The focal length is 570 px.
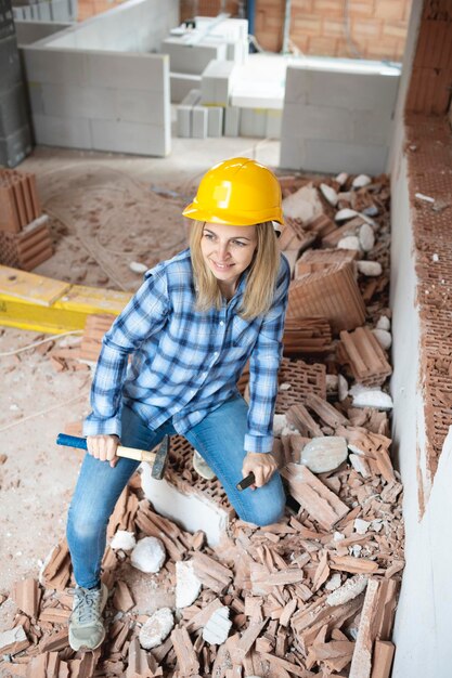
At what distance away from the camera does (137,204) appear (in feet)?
21.3

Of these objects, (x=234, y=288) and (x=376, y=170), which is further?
(x=376, y=170)

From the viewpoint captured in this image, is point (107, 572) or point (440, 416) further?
point (107, 572)

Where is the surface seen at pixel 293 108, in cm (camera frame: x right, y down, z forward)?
(82, -280, 693)

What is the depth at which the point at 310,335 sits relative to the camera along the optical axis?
3.60 metres

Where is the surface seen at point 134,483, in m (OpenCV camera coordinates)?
(-0.50, 0.80, 3.14)

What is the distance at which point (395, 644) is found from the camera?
2.08m

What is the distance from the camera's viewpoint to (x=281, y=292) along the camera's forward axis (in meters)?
2.37

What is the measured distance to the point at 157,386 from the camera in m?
2.46

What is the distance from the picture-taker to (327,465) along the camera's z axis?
267 cm

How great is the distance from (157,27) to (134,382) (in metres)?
10.8

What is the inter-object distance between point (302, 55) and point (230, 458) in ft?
38.9

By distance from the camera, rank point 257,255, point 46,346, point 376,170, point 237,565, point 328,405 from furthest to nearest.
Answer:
1. point 376,170
2. point 46,346
3. point 328,405
4. point 237,565
5. point 257,255

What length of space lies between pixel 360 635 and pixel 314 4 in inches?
502

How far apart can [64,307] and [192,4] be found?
36.3 feet

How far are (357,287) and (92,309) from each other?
6.23 feet

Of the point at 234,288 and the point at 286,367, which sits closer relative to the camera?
the point at 234,288

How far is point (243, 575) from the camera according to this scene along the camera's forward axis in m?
2.54

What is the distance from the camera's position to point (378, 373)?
3.29 meters

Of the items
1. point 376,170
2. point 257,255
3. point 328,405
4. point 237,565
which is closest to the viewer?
point 257,255

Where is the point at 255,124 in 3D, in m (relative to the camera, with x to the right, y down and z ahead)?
(0.43, -3.17, 8.41)

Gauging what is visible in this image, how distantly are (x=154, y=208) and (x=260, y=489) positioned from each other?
4594mm

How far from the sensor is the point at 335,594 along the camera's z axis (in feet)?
7.28
